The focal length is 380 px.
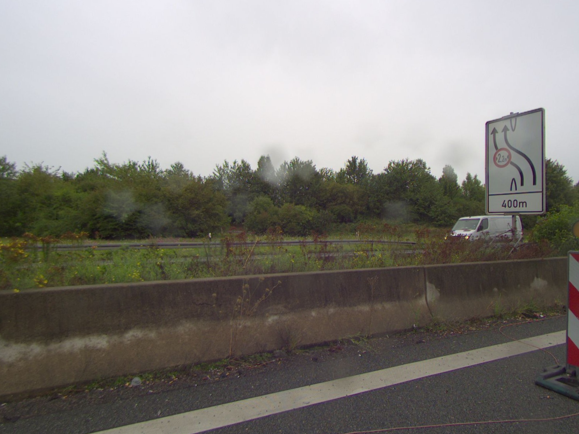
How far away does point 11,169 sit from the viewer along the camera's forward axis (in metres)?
35.9

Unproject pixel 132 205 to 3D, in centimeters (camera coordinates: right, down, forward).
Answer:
(-1318, -97, 3218)

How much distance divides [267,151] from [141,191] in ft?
121

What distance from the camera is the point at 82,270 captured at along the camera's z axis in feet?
12.5

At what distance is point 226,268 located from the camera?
460 centimetres

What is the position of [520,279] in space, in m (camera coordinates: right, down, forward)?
(3.85, 0.99, 6.42)

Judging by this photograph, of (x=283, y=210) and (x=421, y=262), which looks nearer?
(x=421, y=262)

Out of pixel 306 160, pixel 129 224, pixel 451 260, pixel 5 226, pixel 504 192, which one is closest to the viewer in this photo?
pixel 451 260

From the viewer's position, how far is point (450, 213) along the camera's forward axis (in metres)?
59.9

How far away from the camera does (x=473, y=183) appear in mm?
8620

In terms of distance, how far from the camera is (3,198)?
34.9 metres

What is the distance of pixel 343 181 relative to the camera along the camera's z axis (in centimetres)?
6852

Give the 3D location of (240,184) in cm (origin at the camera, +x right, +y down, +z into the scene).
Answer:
(-830, -526, 6443)

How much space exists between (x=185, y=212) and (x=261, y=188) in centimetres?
3087

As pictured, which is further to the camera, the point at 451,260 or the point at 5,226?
the point at 5,226

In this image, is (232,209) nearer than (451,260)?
No

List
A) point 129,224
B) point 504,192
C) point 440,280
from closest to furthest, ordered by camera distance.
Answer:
point 440,280 < point 504,192 < point 129,224

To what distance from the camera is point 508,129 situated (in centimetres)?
813

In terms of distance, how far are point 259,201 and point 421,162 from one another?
3697 cm

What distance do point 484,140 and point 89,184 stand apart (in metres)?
37.7

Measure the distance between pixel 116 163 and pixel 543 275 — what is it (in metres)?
37.2

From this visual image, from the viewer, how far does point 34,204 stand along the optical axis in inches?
1397

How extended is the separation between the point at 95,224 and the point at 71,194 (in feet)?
15.9
